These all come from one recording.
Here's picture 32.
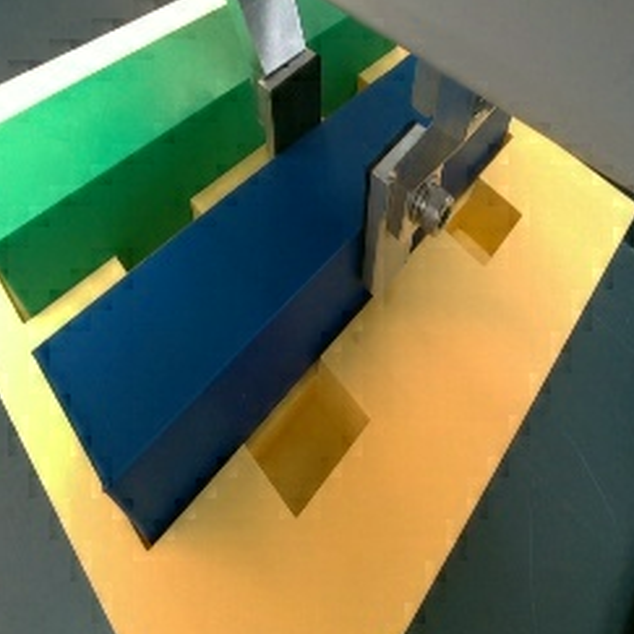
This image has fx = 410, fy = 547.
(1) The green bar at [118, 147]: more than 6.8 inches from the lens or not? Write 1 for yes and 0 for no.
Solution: 0
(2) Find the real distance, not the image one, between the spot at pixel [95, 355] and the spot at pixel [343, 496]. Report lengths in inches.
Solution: 2.9 inches.
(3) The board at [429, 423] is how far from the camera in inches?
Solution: 5.1 inches.
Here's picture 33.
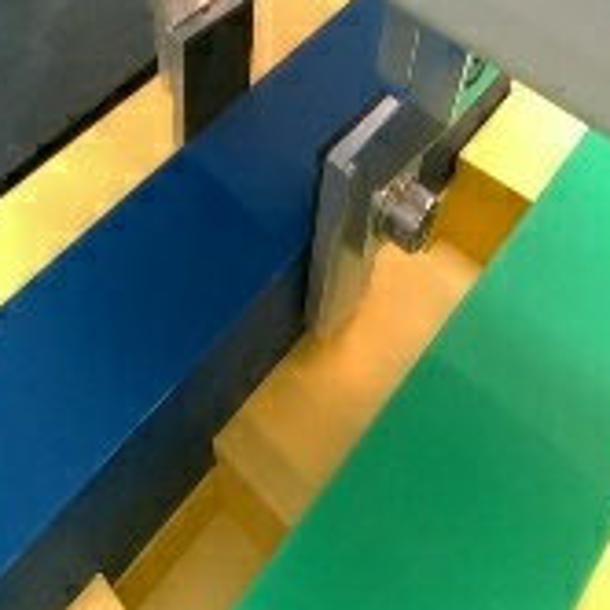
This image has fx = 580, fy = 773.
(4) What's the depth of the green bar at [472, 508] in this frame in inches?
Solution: 3.7 inches.
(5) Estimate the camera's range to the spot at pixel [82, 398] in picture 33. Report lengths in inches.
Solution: 4.0 inches.
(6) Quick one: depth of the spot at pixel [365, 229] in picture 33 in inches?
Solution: 4.6 inches.
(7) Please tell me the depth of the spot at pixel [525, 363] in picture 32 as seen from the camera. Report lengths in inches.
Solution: 5.6 inches.
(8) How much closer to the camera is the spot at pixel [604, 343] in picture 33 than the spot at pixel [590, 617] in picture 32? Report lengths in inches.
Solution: 1.9 inches.
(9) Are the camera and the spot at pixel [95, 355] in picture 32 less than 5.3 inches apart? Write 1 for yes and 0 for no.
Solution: 1
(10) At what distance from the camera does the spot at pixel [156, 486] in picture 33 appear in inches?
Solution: 4.5 inches.
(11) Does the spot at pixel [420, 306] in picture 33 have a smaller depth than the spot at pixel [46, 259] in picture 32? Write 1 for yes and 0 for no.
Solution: 0
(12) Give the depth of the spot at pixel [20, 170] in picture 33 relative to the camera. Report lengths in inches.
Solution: 9.9 inches.
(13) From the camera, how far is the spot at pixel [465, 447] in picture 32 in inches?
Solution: 5.0 inches.
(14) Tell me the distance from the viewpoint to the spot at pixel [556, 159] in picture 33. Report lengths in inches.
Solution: 7.1 inches.
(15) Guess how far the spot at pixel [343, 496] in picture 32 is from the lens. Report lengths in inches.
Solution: 4.7 inches.
